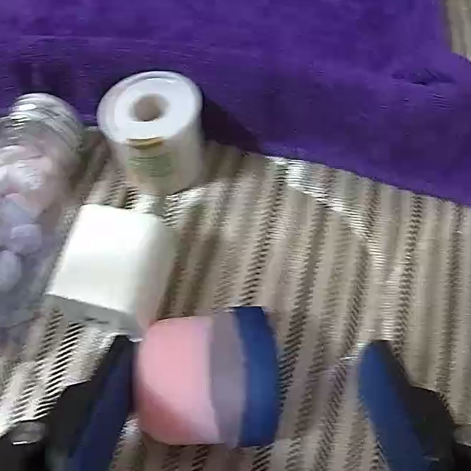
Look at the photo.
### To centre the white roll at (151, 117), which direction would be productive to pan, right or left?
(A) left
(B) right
A

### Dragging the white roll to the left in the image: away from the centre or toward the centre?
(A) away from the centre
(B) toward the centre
A

